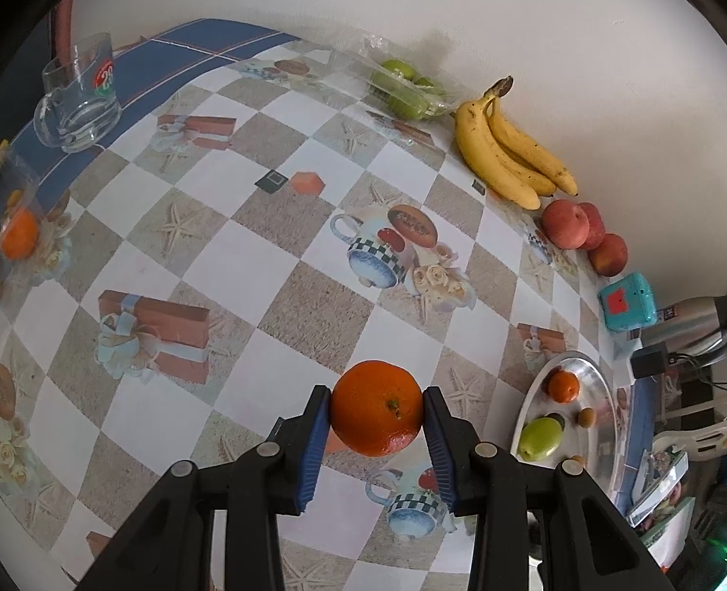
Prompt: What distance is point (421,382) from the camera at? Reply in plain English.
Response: It's 216 millimeters away.

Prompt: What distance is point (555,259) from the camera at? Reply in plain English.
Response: It's 347 millimeters away.

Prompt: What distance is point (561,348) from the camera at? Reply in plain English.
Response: It's 291 millimeters away.

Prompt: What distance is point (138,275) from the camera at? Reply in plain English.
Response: It's 168 millimeters away.

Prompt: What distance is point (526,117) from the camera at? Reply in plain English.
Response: It's 354 millimeters away.

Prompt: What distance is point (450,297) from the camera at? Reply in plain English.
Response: It's 255 millimeters away.

